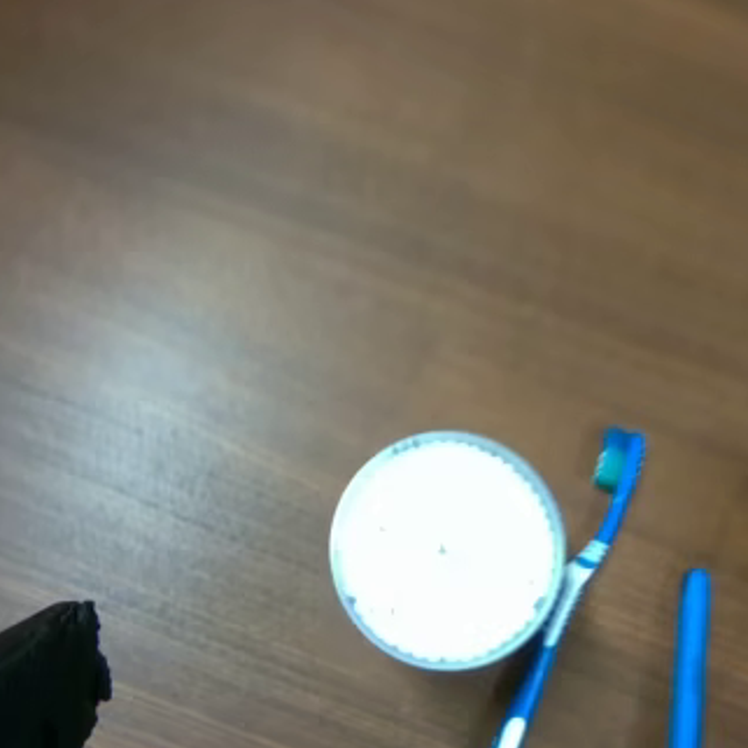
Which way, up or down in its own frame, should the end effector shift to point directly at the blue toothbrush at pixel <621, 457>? down
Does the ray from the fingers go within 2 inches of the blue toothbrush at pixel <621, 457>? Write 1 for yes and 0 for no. 0
